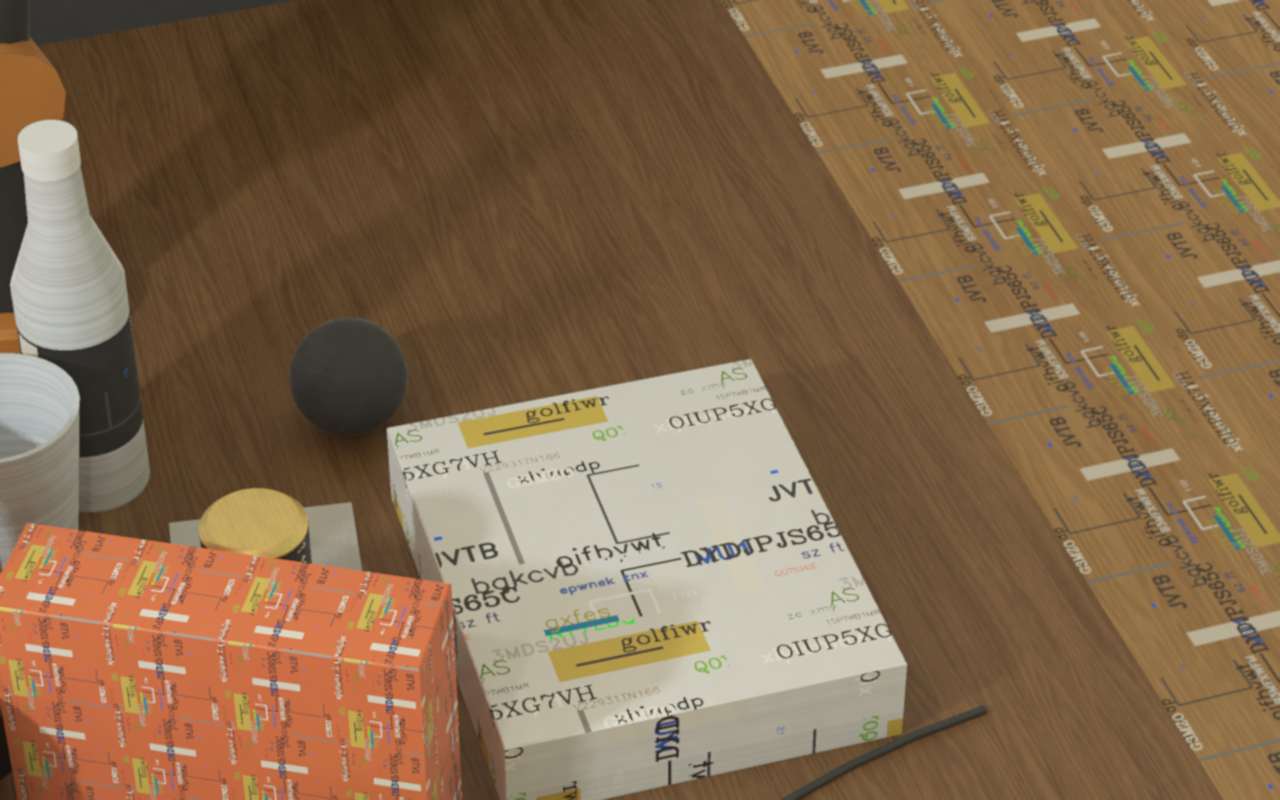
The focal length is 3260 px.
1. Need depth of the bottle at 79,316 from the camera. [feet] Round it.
6 ft.
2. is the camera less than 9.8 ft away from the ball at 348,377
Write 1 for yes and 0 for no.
1
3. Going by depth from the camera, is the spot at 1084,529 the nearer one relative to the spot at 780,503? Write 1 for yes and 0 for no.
0
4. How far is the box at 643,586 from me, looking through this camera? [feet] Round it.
5 ft.
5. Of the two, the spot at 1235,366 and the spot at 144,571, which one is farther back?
The spot at 1235,366.
